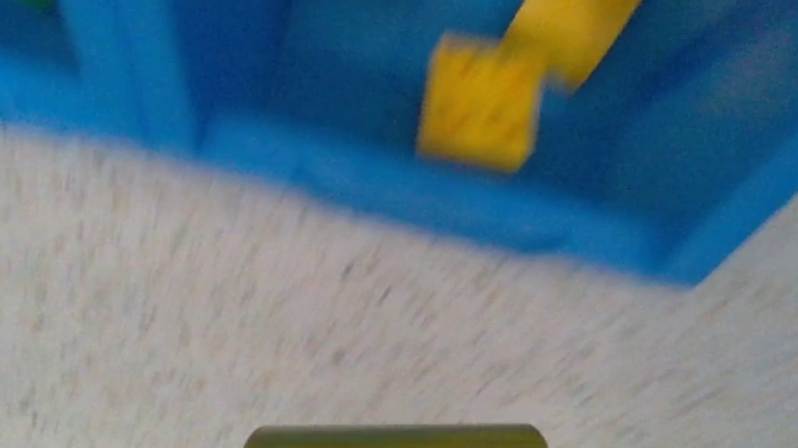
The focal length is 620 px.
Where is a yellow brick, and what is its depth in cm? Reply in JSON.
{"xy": [485, 86], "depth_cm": 17.8}
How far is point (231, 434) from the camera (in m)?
0.223
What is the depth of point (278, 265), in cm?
22.1
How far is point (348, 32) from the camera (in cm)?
21.7
